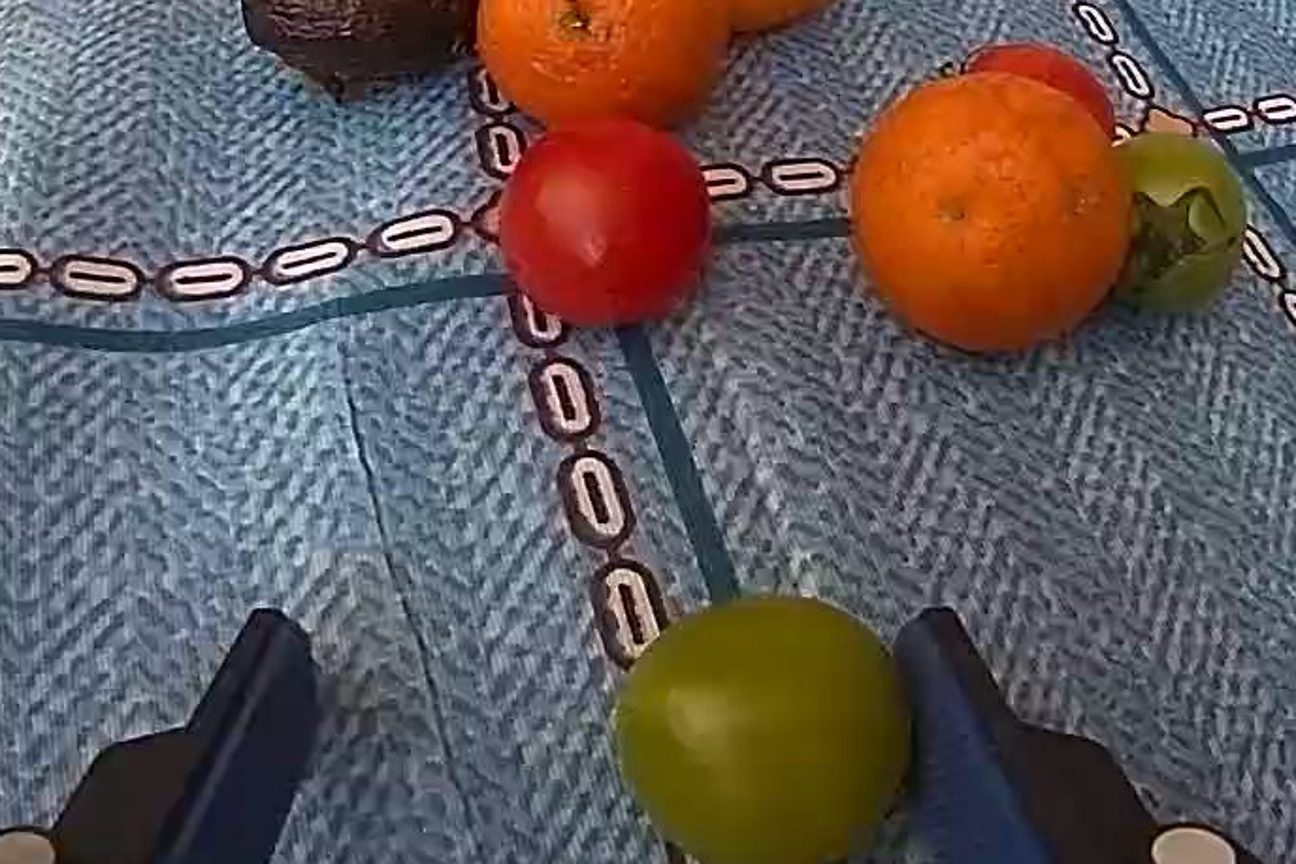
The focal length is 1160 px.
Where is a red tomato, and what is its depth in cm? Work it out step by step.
Location: (601, 208)
Opposite edges: (500, 221), (709, 221)
Apparent size = 709 - 500 = 209 px
Actual size ≈ 2.8 cm
Distance = focal length * actual size / apparent size = 1160 * 2.8 / 209 = 15.5 cm
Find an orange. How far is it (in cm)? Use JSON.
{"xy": [988, 200], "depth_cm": 14.3}
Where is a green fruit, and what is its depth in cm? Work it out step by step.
Location: (769, 718)
Opposite edges: (638, 801), (896, 672)
Apparent size = sqrt((896 - 638)^2 + (801 - 672)^2) = 288 px
Actual size ≈ 2.7 cm
Distance = focal length * actual size / apparent size = 1160 * 2.7 / 288 = 10.9 cm
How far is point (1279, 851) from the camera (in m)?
0.115
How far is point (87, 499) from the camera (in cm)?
13.5
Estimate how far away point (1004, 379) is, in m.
0.160
